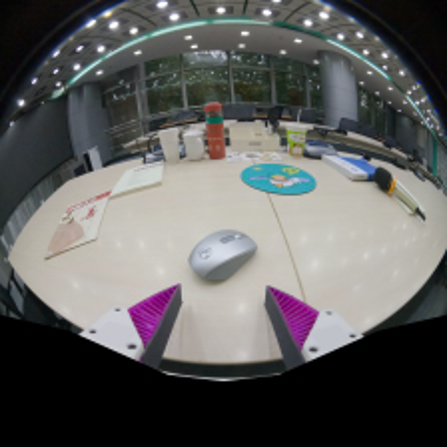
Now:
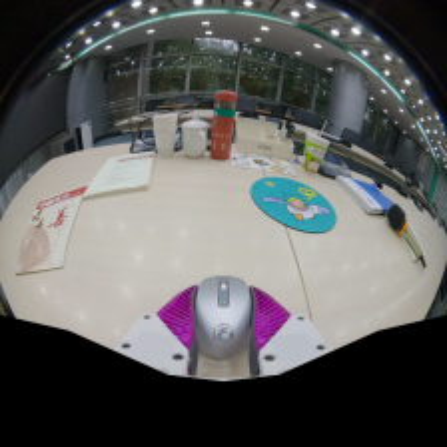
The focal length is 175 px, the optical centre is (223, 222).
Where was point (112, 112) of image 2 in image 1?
[117, 136]
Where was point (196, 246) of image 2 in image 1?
[198, 210]
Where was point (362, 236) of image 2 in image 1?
[343, 195]
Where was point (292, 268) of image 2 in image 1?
[270, 216]
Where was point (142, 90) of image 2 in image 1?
[143, 112]
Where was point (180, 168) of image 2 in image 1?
[185, 169]
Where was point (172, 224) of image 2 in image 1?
[181, 201]
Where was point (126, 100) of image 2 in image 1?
[129, 123]
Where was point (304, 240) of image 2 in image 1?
[283, 200]
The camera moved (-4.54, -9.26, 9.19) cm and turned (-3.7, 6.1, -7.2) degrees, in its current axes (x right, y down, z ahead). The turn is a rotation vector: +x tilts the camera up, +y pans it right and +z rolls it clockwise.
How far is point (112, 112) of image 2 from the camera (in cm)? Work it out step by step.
Match in image 1: (117, 136)
Lens distortion: too large to triangulate
Estimated depth ≈ 350.0 cm
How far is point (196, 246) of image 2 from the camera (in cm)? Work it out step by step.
Match in image 1: (198, 210)
Lens distortion: small
With the camera's turn undone = (198, 210) rotated by (3.7, -6.1, 7.2) degrees = (181, 194)
Parallax in y = 194 − 246 = -52 px
Pixels from centre = 194 − 222 = -28 px
Depth = (focal length × move down − pixels from centre × move ahead) ÷ parallax = (175 × (-9.26) − (-28) × 9.19) ÷ (-52) = (-1620.5 − (-257.32)) ÷ (-52) = -1363.18 ÷ (-52) = 26.2 cm
